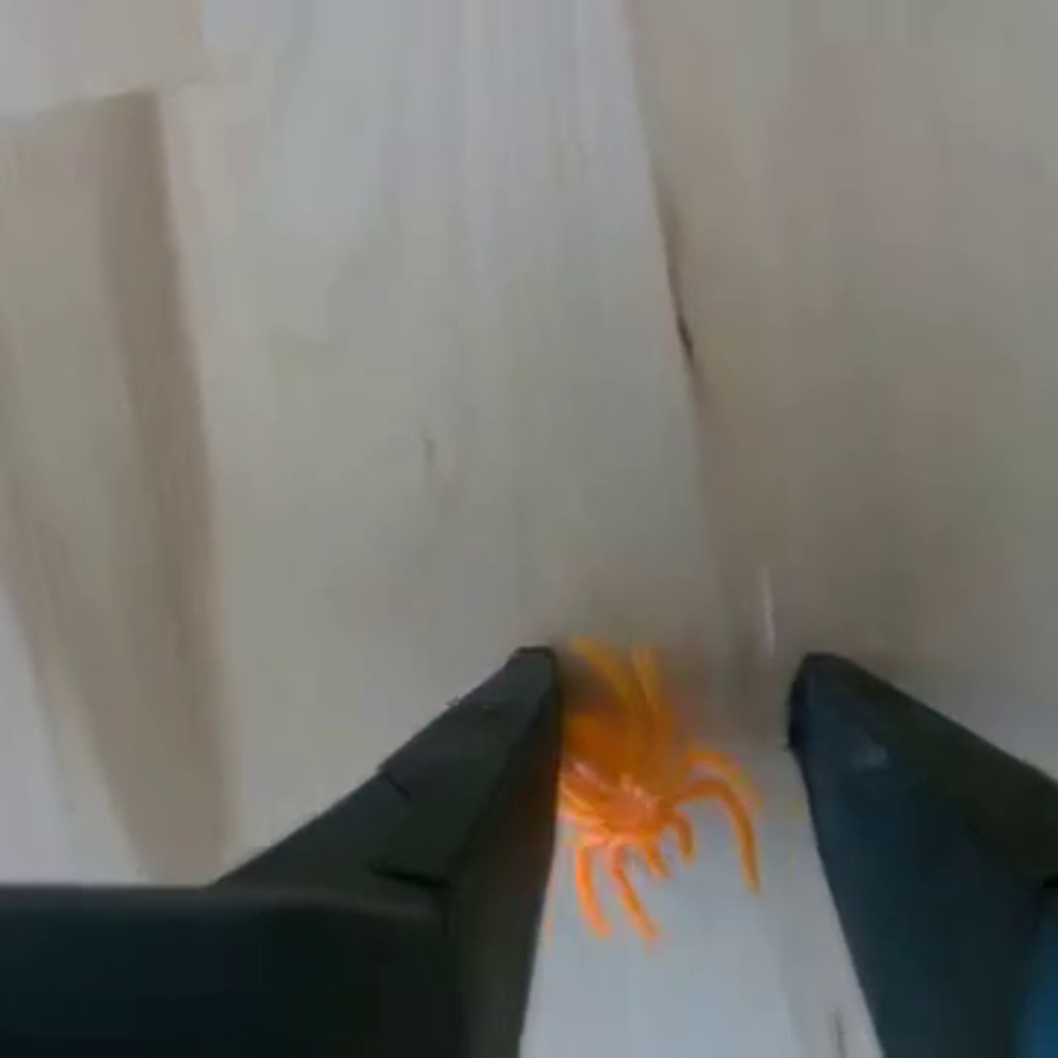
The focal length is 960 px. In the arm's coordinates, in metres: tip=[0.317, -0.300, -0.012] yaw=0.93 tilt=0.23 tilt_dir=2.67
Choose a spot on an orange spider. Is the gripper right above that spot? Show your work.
Orange spider: at (636, 768)
Spot straight below the gripper: (693, 703)
Gap right in the picture ≈ -0.007 m
Gap up in the picture ≈ -0.006 m
Picture right, in the arm's axes = (cos(yaw), sin(yaw)) = (cos(0.93), sin(0.93)) = (0.598, 0.802)
Picture up, in the arm's axes = (-sin(yaw), cos(yaw)) = (-0.802, 0.598)
Move = gap right × picture right + gap up × picture up = -0.007 × (0.598, 0.802) + (-0.006) × (-0.802, 0.598) = (0.001, -0.009) m
Goal = tip + move = (0.317, -0.300) + (0.001, -0.009) = (0.318, -0.309) m
Distance to move = √(0.001² + (-0.009)²) = 0.009 m
Lined up (within 0.02 m)? 0.009 < 0.02, so yes
